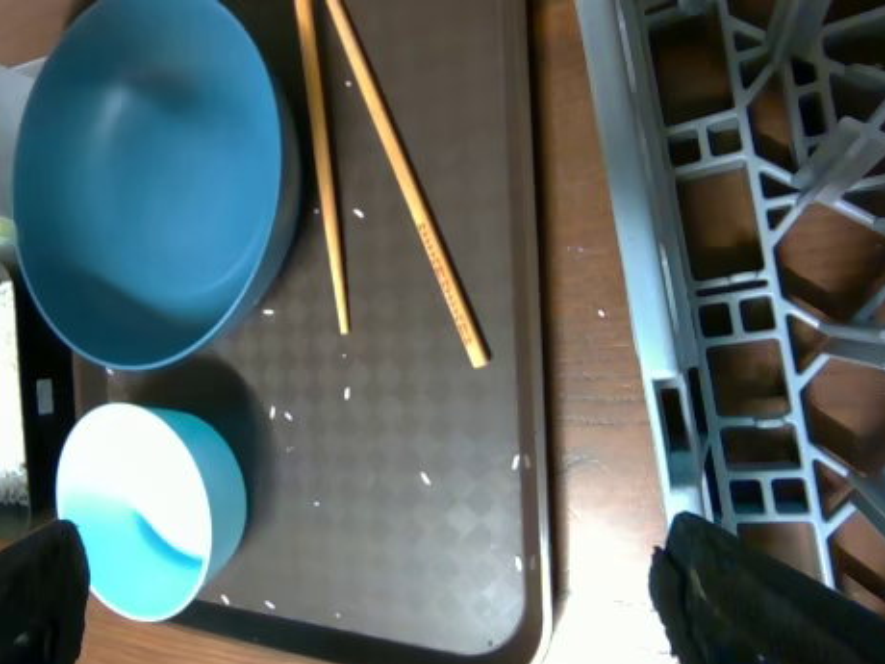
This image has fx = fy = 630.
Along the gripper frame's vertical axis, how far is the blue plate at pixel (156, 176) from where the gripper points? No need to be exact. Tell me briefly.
Estimate: 7 millimetres up.
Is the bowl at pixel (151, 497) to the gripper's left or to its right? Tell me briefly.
left
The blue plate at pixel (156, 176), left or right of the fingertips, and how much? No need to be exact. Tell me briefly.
It's 126 millimetres to the left.
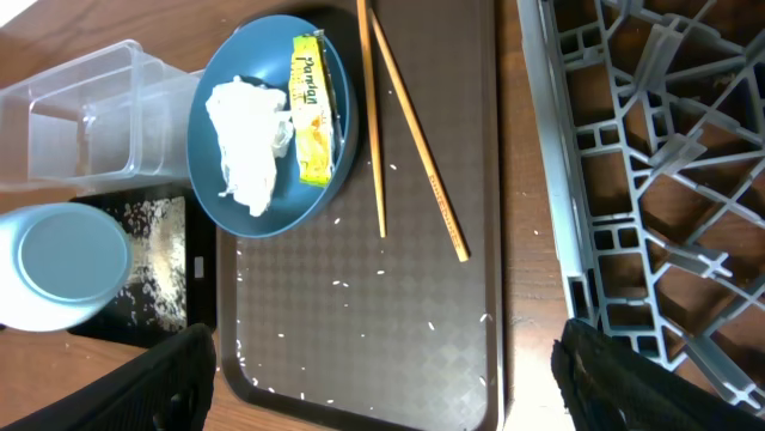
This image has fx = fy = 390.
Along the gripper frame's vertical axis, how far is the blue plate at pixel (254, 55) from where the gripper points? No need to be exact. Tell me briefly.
Estimate: 54 millimetres up.
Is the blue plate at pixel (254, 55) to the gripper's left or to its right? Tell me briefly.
left
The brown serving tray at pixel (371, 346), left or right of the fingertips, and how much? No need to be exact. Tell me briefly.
It's 8 millimetres to the left.
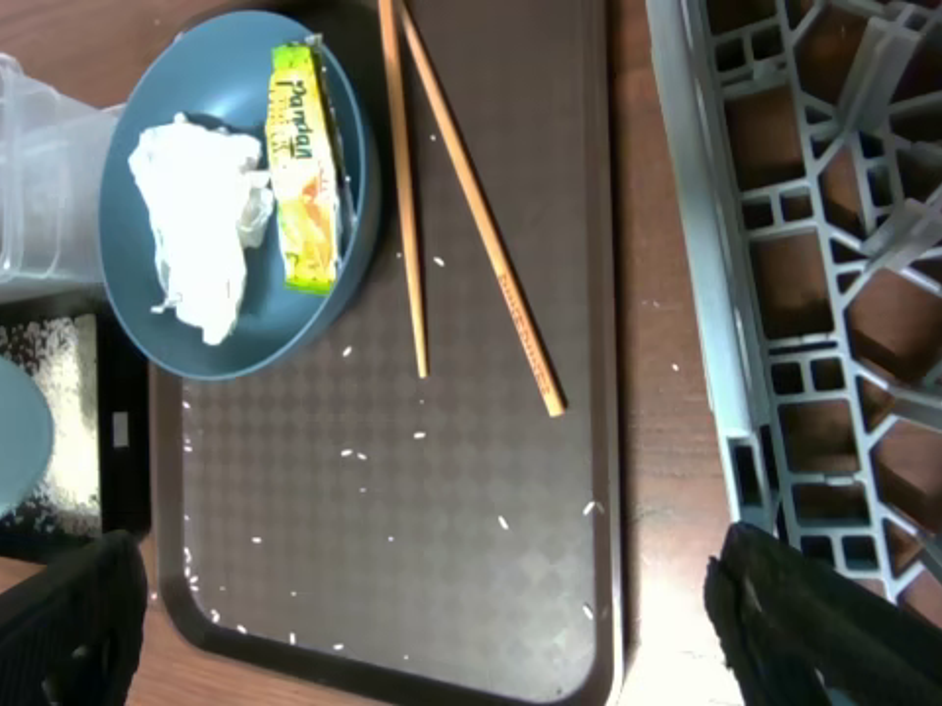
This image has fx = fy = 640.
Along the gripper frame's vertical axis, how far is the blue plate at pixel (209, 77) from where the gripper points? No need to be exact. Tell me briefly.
Estimate: 62 millimetres up.
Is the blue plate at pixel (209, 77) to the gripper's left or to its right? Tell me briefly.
left
